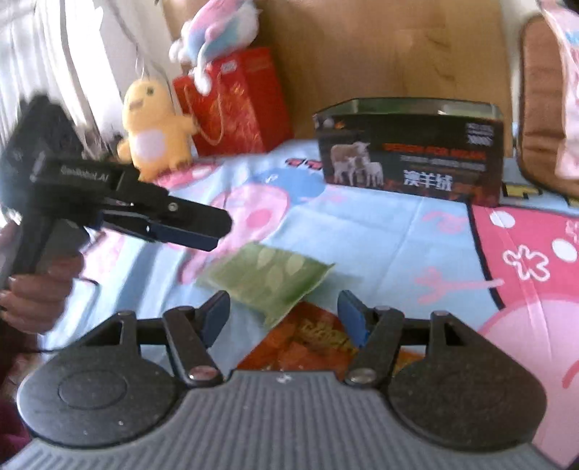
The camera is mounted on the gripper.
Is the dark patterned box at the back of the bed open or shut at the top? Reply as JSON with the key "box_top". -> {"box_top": "open"}
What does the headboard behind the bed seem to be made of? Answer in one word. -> Wood
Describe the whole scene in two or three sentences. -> A black two-fingered gripper reaches over a bed with a blue and pink patterned sheet, where a green packet and orange-red packets lie close to its fingers. Farther back are a dark patterned box, a red box and some soft toys in front of a wooden headboard. A hand holding a black device comes in from the left.
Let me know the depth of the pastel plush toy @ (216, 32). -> 34.7 cm
